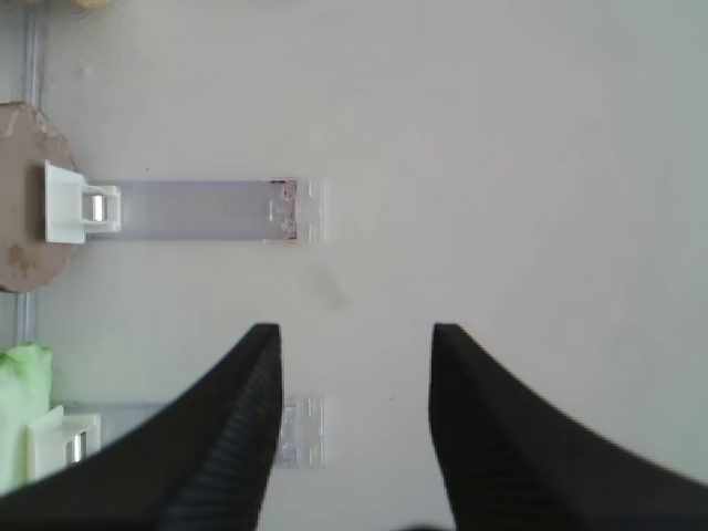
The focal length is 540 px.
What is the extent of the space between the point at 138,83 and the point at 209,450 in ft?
0.969

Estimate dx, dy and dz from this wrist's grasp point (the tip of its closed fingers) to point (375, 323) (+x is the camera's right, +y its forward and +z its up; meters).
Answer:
(0.011, 0.189, -0.018)

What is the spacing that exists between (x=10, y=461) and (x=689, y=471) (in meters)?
0.353

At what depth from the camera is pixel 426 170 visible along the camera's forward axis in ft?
1.033

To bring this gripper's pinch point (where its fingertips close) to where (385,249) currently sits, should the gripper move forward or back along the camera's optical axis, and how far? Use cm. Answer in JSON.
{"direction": "forward", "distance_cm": 19.1}

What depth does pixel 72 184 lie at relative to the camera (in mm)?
272

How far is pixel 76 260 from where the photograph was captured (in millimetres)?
311

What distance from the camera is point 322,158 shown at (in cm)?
31.5

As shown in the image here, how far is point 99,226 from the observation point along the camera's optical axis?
29.3 cm

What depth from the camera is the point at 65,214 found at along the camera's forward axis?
0.883 feet

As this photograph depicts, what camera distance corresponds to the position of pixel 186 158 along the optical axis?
0.314m

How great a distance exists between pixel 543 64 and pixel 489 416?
0.939 ft

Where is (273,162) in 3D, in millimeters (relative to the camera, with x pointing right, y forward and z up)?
(-49, 314, 50)

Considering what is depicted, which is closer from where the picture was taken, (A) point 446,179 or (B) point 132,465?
(B) point 132,465

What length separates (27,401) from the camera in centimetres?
26.1

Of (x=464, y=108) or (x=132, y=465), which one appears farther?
(x=464, y=108)

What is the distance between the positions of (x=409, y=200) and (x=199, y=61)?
147mm

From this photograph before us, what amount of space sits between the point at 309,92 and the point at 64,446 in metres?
0.227

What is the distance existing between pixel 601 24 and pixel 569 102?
0.050 metres

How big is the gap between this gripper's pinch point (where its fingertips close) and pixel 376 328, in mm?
190

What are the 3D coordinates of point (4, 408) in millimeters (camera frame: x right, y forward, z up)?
(-158, 244, -72)

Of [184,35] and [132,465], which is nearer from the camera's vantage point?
[132,465]

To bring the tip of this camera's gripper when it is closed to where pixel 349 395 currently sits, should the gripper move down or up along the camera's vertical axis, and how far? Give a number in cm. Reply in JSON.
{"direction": "down", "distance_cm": 5.9}

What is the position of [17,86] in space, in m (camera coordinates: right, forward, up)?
(-0.197, 0.315, 0.094)

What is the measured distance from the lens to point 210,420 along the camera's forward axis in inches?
3.10
